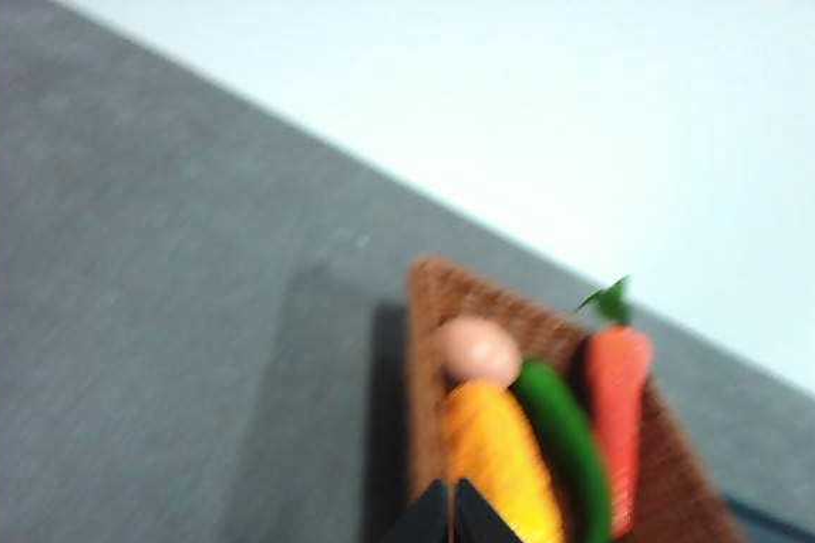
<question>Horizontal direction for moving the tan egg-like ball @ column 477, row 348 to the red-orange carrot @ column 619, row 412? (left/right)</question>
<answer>right</answer>
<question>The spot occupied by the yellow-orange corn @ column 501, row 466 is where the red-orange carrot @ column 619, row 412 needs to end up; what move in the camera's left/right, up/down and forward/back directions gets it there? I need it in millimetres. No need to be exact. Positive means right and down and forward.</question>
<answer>(-85, 11, -122)</answer>
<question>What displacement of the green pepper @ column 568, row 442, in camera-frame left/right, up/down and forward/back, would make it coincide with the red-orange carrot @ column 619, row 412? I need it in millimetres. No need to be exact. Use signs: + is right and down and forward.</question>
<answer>(37, -16, 23)</answer>
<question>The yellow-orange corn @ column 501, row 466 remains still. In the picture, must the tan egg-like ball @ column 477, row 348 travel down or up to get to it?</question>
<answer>down</answer>
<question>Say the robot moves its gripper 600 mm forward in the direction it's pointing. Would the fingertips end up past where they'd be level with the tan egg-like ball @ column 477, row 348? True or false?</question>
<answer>True</answer>
